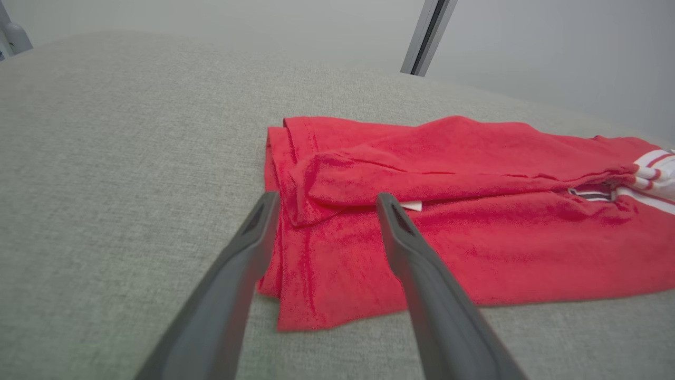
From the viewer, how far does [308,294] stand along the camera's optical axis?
12.0cm

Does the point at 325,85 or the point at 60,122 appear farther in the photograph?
the point at 325,85

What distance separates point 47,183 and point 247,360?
15.1cm

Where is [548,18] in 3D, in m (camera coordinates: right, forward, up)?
(0.502, 0.587, 0.389)

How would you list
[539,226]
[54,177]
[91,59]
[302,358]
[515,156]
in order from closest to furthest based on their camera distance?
[302,358] → [54,177] → [539,226] → [515,156] → [91,59]

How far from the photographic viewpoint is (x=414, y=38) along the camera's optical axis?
24.86 inches

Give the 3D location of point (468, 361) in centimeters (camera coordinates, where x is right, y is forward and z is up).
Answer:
(2.7, 5.1, -3.6)

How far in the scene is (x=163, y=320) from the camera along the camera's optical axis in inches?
4.18

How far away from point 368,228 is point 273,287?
0.062m

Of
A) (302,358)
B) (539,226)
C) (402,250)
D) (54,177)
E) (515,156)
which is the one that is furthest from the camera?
(515,156)

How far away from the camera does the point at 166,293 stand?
11.3cm

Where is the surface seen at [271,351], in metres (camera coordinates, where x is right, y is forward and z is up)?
(-0.027, 0.106, -0.071)

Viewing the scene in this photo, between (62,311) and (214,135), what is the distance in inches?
4.97

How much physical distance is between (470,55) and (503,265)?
0.673 meters

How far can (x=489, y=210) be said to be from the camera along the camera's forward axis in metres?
0.169

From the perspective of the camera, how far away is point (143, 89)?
218mm

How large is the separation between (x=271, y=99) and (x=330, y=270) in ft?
0.564

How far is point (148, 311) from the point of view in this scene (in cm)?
10.7

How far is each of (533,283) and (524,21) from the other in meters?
0.712

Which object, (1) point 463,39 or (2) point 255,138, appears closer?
(2) point 255,138

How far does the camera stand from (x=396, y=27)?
0.608 m

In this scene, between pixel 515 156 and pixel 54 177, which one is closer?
pixel 54 177

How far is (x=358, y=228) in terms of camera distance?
0.495ft
